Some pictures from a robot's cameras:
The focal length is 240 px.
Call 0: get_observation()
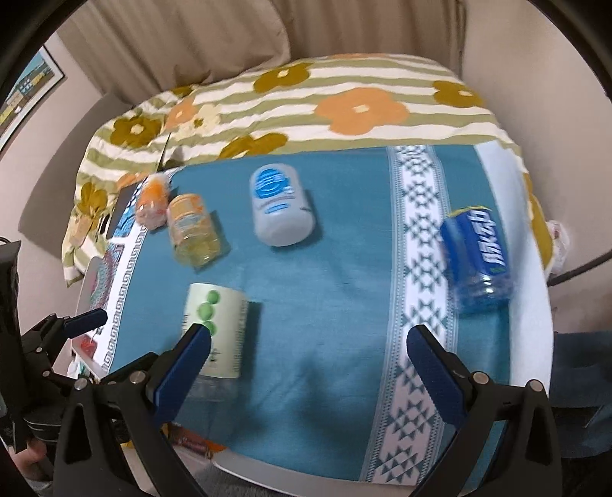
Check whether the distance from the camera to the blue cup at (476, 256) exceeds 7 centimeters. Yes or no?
yes

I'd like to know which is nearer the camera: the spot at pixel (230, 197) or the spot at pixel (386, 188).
The spot at pixel (386, 188), it seems.

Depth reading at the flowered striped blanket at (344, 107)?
Roughly 62.5 centimeters.

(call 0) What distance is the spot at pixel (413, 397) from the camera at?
The depth is 17.6 centimeters.

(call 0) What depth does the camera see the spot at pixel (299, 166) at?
Roughly 31.3 centimeters from the viewpoint.

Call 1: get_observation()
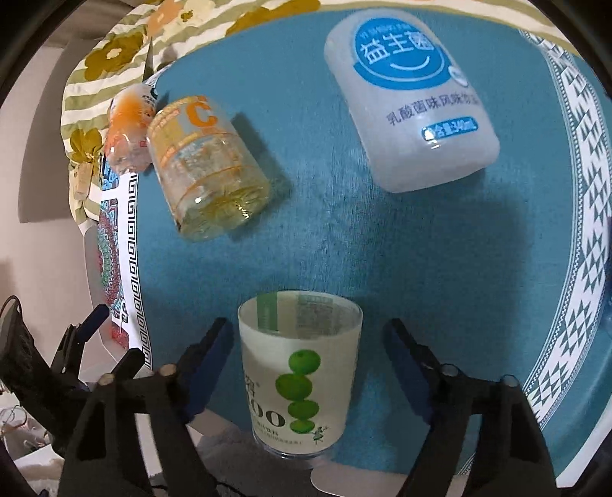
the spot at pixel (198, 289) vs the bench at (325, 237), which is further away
The spot at pixel (198, 289) is further.

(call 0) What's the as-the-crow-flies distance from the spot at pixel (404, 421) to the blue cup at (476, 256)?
I get 16.3 centimeters.

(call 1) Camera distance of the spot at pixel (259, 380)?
Its depth is about 9.5 centimeters.

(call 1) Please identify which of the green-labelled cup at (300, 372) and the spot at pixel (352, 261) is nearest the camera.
The green-labelled cup at (300, 372) is the nearer one.

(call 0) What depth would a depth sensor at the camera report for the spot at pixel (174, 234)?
I'd estimate 24.4 centimeters.

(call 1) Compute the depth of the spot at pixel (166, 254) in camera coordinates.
That's 19.7 centimeters.

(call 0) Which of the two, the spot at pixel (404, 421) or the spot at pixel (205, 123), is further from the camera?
The spot at pixel (205, 123).

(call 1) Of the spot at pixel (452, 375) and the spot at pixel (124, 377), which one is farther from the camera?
It would be the spot at pixel (124, 377).

